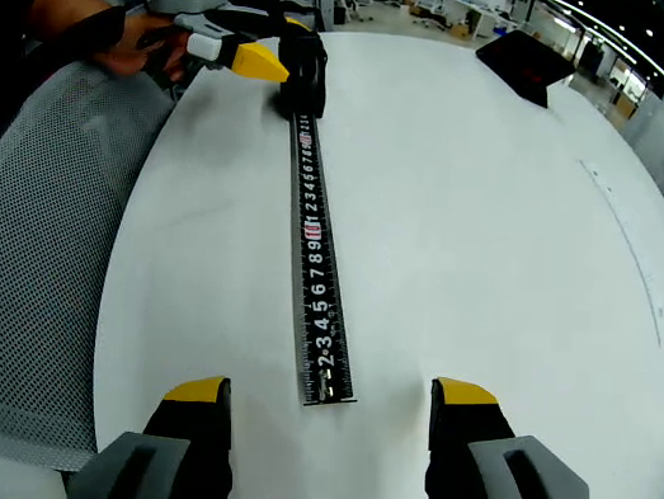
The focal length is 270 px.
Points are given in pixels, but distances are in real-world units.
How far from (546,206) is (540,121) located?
0.207 m

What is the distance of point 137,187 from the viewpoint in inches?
8.17

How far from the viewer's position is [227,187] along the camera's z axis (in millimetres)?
202

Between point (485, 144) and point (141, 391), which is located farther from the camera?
point (485, 144)

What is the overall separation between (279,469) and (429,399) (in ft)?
0.302

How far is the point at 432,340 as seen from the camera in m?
0.145

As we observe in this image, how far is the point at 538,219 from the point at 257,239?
241 millimetres

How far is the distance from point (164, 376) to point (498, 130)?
0.396 m

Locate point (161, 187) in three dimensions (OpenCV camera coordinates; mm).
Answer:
(-155, -57, 206)

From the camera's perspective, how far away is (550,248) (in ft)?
0.582

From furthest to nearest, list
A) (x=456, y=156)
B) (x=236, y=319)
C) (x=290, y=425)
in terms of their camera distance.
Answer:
(x=456, y=156) → (x=236, y=319) → (x=290, y=425)

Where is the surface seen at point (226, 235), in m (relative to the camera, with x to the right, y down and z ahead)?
(-0.074, -0.010, 0.179)

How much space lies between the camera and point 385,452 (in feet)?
0.373

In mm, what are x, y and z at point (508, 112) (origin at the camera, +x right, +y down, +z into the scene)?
(248, -192, 282)

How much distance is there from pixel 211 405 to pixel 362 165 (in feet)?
0.644

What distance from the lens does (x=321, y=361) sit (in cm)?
12.7

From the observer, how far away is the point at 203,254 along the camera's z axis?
0.171 meters

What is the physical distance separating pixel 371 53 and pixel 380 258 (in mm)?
373

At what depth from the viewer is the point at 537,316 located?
0.150 m

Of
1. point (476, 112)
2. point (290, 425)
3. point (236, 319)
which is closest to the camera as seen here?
point (290, 425)

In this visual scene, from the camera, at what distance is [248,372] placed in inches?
5.32

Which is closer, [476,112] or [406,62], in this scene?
[476,112]

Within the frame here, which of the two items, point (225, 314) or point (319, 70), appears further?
point (319, 70)
